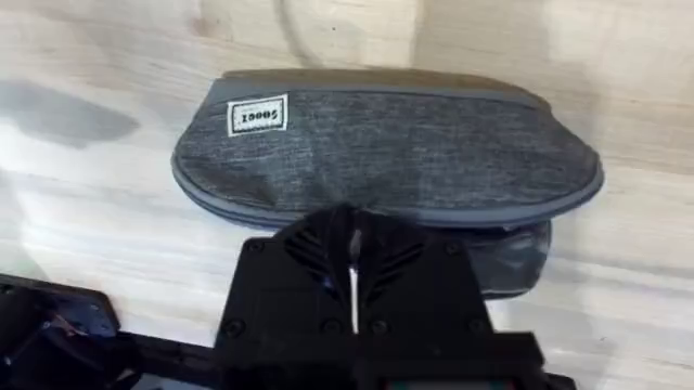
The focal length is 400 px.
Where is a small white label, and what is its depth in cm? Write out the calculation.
Location: (256, 115)
Edges: (228, 118), (288, 112)
Apparent size = √((288 − 228)² + (118 − 112)²) = 60 px
Actual size ≈ 3.6 cm
Depth = focal length × actual size / apparent size = 400 × 3.6 / 60 = 24.0 cm
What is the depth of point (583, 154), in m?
0.215
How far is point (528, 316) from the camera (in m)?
0.354
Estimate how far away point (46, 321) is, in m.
0.439
